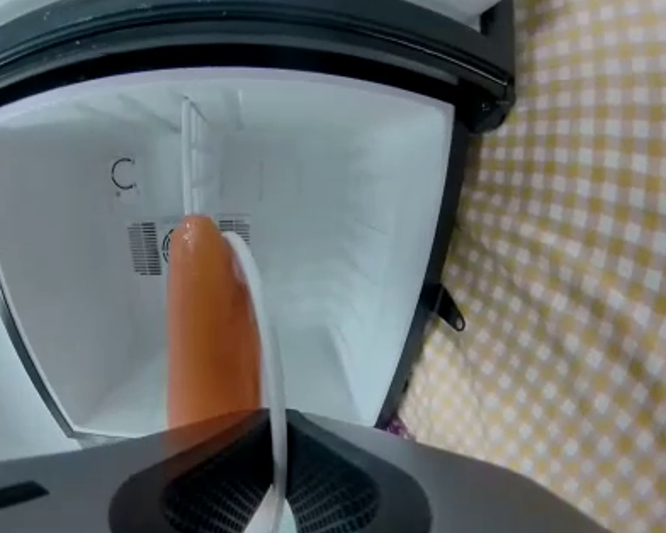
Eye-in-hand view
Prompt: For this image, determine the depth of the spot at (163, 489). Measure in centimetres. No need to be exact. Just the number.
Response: 4

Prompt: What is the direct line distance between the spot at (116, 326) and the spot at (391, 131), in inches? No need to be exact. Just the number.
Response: 19

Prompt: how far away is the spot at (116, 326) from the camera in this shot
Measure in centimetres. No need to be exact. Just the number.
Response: 31

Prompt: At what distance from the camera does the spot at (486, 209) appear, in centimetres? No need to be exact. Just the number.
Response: 22

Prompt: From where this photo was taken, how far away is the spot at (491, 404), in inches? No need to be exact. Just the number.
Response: 8

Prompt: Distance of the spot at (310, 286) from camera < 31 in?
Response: Yes.

